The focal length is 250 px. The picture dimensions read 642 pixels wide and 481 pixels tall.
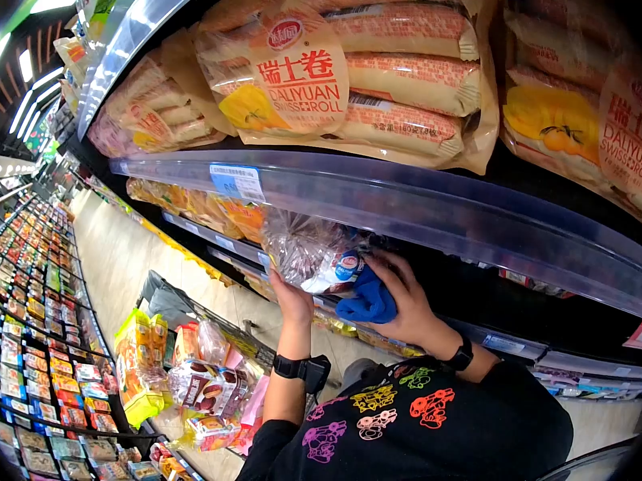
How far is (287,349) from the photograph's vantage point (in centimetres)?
36.2

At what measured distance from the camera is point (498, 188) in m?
0.10

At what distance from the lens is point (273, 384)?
358 mm

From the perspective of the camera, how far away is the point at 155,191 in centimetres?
52.6

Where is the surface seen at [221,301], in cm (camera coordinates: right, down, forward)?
(-78.0, 47.7, 179.0)

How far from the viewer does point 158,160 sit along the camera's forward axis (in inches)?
11.97

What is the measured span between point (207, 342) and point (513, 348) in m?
0.74

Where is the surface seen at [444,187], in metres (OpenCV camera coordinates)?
(0.068, -0.029, 0.122)

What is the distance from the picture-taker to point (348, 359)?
1326 mm

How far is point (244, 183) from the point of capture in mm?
218

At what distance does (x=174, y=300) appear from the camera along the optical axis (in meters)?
0.90

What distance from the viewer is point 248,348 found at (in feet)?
2.94

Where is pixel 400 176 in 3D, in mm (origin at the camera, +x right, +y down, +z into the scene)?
(47, -38, 138)
